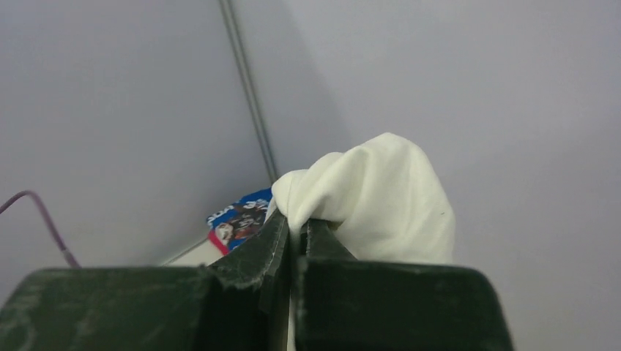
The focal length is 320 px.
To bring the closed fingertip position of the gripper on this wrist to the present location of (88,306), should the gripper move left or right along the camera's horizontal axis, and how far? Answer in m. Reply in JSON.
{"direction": "left", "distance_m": 0.016}

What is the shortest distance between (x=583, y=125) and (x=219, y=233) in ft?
2.450

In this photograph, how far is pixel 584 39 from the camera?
11.50 inches

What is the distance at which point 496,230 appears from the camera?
476 mm

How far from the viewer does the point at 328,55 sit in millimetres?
590

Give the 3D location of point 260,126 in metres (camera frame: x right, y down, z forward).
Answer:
(-0.142, -0.142, 0.955)

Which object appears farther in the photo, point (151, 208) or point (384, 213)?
point (151, 208)

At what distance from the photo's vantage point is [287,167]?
0.972 meters

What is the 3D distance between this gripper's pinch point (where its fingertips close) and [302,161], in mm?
726

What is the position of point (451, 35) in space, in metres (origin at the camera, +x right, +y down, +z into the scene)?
(0.180, -0.173, 0.388)

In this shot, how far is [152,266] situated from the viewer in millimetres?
917

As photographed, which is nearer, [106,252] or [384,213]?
[384,213]

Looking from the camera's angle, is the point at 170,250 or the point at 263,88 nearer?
the point at 263,88

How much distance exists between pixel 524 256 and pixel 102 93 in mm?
850

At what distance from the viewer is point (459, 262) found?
0.569 meters

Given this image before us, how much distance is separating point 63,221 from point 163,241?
254 millimetres

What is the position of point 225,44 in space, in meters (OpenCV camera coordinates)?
(-0.209, -0.331, 0.804)

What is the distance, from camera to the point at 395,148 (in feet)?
0.430

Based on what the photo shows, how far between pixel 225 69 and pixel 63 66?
1.141 feet

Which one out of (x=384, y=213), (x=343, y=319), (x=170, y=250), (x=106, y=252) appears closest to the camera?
(x=343, y=319)

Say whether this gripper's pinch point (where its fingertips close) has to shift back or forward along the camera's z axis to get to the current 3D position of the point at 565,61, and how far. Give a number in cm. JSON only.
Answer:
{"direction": "forward", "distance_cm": 16.1}

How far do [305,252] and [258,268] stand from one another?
0.020 meters

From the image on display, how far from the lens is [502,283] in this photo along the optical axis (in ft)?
1.690

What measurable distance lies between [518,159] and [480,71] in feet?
0.406

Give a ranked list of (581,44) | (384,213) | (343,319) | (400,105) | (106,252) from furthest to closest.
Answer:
1. (106,252)
2. (400,105)
3. (581,44)
4. (384,213)
5. (343,319)

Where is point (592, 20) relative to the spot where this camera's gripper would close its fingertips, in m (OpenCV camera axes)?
(0.264, -0.156, 0.132)

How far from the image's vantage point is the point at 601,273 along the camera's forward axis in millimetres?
385
